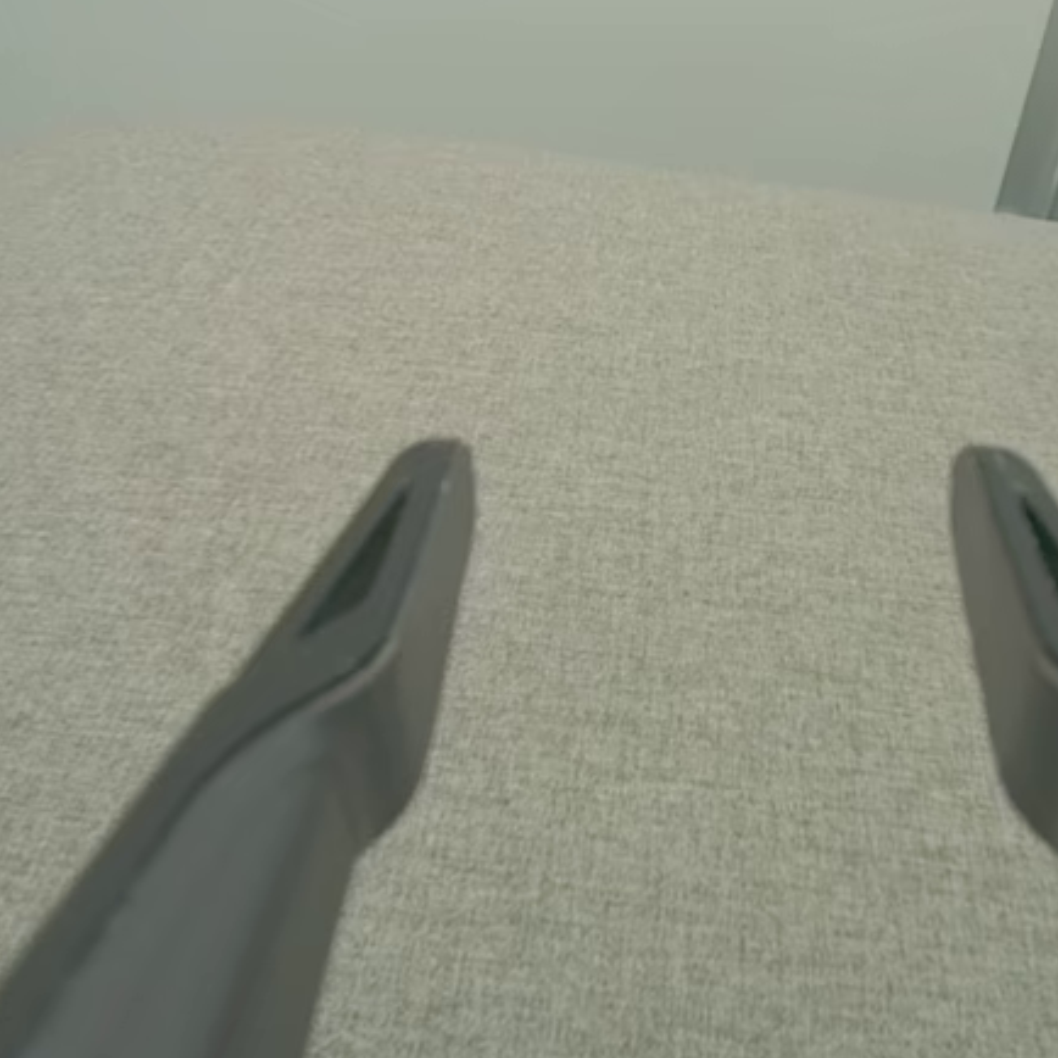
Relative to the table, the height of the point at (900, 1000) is 0cm.
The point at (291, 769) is 12cm above the table.
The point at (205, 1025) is 12cm above the table.
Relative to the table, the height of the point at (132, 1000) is 12cm.
